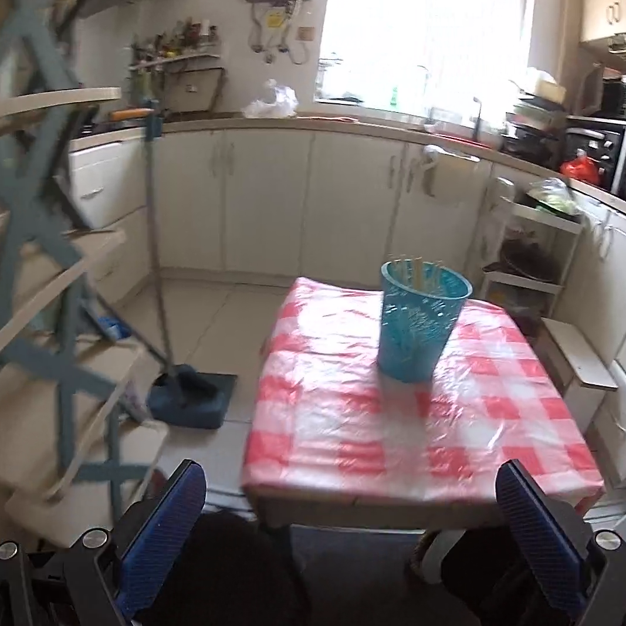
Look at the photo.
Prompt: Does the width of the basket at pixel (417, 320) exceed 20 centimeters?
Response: No.

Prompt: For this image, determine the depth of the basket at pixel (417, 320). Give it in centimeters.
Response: ~49 centimeters.

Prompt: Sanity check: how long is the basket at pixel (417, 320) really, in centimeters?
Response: ~20 centimeters.

